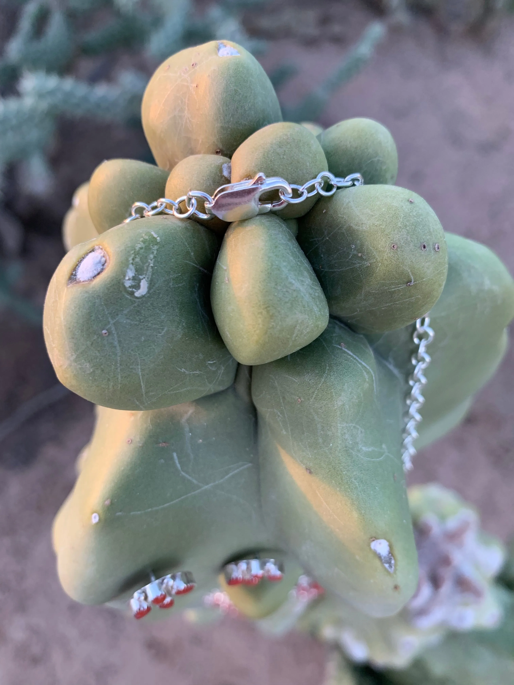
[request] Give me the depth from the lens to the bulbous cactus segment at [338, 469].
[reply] roughly 102 millimeters
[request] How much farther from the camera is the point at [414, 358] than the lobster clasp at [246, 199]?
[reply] roughly 28 millimeters
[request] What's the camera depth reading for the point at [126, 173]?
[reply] roughly 105 millimeters
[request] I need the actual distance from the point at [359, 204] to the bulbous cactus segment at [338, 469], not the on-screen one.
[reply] roughly 41 millimeters
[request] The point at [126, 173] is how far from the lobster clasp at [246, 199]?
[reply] roughly 26 millimeters
